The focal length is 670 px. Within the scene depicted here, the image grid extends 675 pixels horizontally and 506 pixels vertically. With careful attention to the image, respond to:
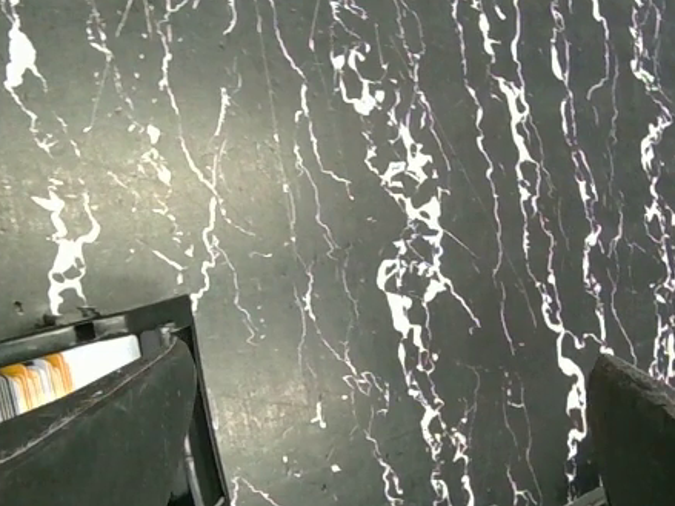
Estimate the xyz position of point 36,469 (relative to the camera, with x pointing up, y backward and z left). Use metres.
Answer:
(-0.028, -0.088, 0.039)

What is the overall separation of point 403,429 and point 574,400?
162 millimetres

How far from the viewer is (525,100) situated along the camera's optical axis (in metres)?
0.490

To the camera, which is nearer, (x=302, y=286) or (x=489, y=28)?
(x=302, y=286)

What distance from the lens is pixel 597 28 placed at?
0.532m

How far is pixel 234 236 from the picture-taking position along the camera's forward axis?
1.238 feet

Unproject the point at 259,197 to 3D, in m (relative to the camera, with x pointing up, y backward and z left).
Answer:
(0.031, -0.385, 0.043)

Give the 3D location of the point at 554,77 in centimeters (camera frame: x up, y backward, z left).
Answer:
(13.6, -50.6, -16.8)

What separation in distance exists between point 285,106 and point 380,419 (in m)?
0.200

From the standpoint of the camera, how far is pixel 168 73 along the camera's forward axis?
36.4 cm

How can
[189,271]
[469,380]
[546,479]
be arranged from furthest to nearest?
[546,479] → [469,380] → [189,271]

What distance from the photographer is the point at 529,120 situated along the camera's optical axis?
1.612 ft

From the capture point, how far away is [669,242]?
56.9cm

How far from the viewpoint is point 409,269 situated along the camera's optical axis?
432 millimetres

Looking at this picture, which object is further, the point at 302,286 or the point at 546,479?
the point at 546,479

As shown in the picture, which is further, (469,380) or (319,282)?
(469,380)

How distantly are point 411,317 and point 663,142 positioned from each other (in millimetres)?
312

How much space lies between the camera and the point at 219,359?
369 mm

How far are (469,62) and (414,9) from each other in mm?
55

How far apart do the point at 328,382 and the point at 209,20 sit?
8.52 inches

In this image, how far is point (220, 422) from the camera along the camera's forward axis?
1.209 ft

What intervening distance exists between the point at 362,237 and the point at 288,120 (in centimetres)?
8.3

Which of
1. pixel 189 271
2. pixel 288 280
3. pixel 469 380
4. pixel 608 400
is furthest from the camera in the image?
pixel 469 380
